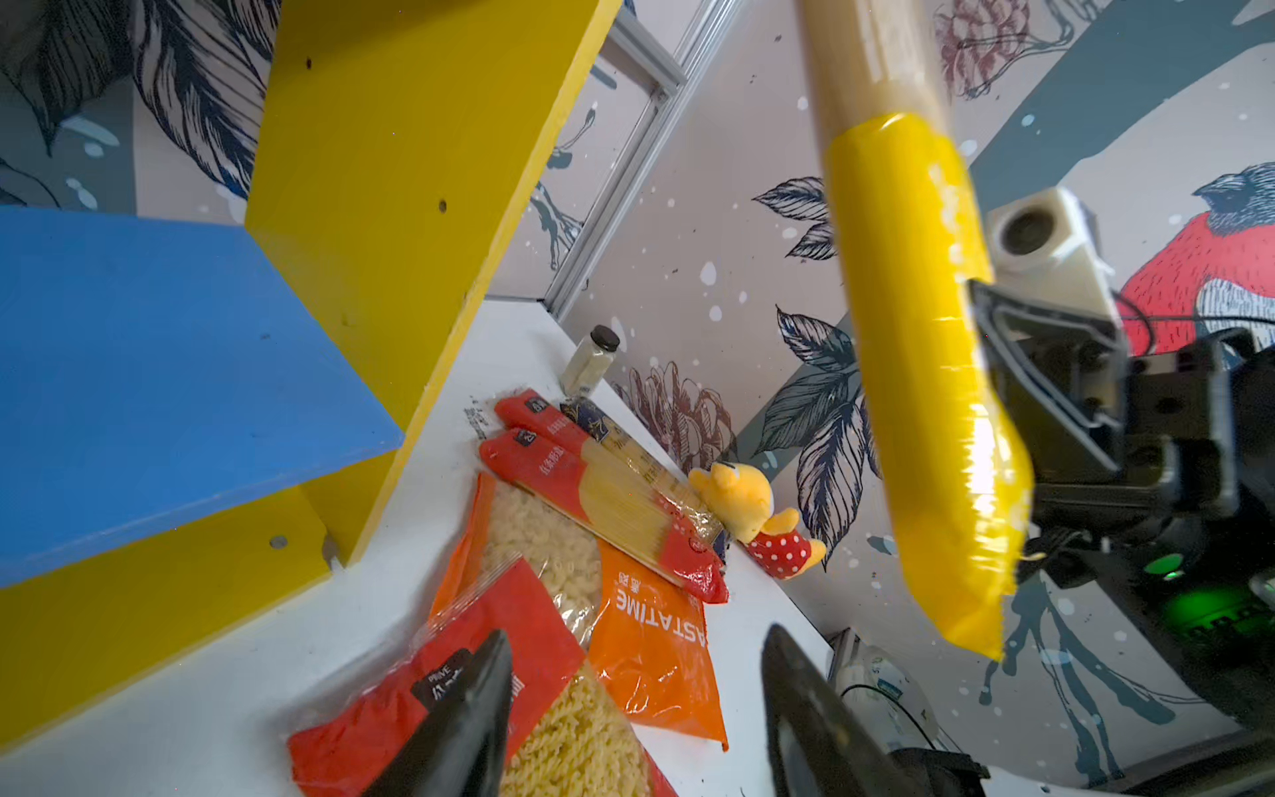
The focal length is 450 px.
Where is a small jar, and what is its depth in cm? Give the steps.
Location: (590, 359)
Edge pixels: (566, 399), (611, 329)
Span in pixels = √((611 - 566)² + (399 - 329)²) = 83 px
Physical span ≈ 12.0 cm
Distance = focal length · physical span / span in pixels = 450 · 12.0 / 83 = 65.1 cm
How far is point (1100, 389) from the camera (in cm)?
16.8
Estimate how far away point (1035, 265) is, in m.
0.22
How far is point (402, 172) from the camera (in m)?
0.24
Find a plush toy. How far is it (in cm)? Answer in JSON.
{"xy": [752, 509], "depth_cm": 60.4}
